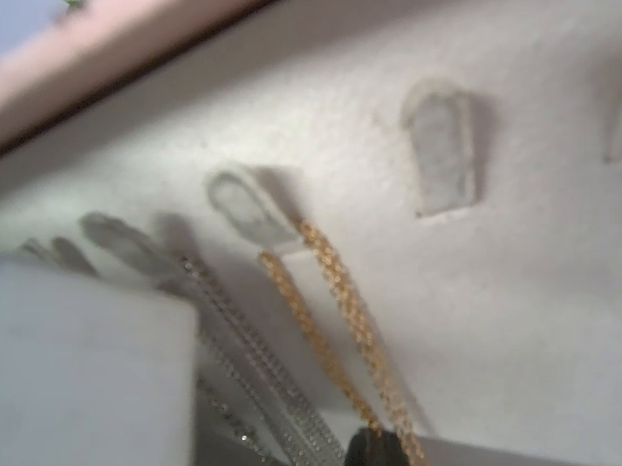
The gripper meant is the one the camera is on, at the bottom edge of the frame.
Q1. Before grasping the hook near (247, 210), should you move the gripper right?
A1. nope

